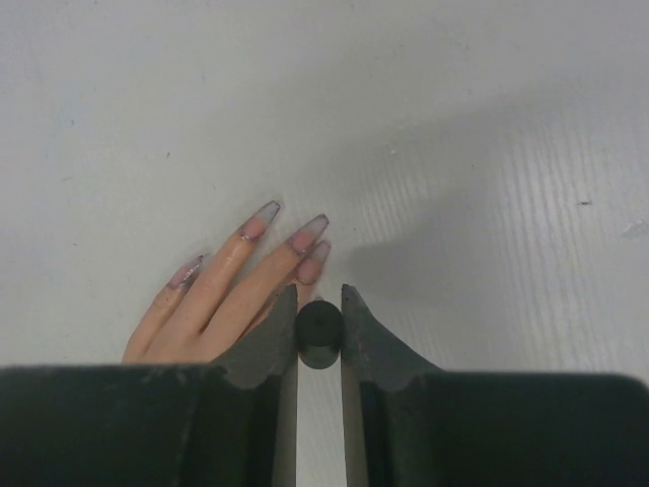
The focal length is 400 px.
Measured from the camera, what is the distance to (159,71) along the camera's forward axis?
0.727ft

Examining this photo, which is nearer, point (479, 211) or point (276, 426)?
point (276, 426)

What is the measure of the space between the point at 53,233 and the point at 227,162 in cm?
14.7

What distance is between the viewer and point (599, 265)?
0.163m

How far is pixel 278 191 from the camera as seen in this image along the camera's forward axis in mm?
207

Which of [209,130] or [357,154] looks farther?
[209,130]

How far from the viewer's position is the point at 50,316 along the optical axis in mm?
279

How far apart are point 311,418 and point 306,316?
12.4cm

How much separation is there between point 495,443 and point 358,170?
17.0 cm

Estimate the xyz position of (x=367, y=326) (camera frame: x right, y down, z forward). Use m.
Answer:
(0.011, 0.020, 0.102)

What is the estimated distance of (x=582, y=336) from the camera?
0.554ft

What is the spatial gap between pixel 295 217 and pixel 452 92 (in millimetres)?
94

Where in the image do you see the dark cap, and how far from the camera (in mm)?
(319, 330), 118 mm

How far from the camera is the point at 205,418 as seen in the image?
3.9 centimetres

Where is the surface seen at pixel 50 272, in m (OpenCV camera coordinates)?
(-0.192, 0.016, 0.273)

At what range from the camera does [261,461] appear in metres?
0.062

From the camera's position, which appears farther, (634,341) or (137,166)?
(137,166)

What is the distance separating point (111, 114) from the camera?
23.7 cm
